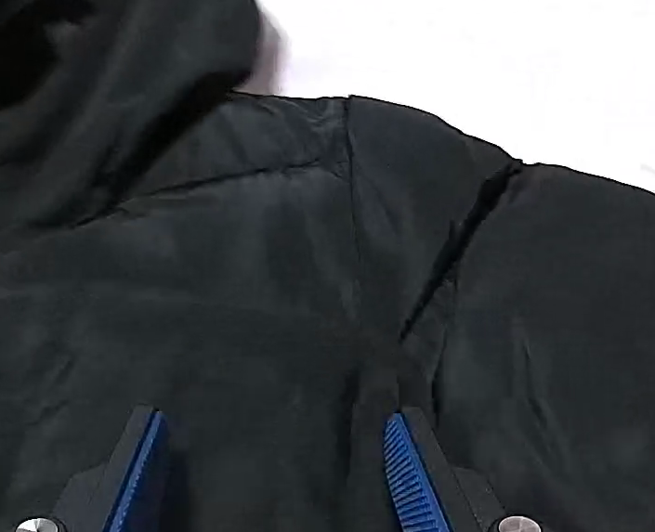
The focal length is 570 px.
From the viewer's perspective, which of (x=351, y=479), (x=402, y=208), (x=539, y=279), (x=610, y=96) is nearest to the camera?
(x=351, y=479)

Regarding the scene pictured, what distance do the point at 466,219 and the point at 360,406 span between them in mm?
76

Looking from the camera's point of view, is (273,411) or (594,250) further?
(594,250)

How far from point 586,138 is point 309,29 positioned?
0.542 ft

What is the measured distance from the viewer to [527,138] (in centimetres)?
24.2

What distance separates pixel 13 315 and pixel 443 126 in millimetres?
164

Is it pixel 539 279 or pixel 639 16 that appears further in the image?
pixel 639 16

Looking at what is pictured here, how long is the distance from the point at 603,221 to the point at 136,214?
0.159 m

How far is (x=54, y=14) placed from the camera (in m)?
0.318

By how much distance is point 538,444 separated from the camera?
0.134 m

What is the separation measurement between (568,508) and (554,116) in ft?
0.612

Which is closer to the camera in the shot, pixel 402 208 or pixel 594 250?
pixel 594 250

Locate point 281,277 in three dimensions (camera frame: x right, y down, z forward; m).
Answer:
(-0.014, 0.003, 0.176)

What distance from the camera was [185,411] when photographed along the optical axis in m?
0.139

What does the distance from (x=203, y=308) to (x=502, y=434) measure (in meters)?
0.091

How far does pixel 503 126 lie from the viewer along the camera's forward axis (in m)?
0.248

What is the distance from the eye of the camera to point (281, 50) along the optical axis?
11.73 inches

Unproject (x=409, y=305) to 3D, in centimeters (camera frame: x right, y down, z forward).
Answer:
(2.5, 1.2, 17.2)

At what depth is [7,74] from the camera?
0.217 meters

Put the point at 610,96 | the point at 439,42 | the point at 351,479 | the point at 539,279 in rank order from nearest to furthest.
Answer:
1. the point at 351,479
2. the point at 539,279
3. the point at 610,96
4. the point at 439,42

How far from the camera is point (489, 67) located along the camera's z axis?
274mm

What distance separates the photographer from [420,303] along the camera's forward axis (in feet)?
0.565

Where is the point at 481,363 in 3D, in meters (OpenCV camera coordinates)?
(0.043, 0.027, 0.153)
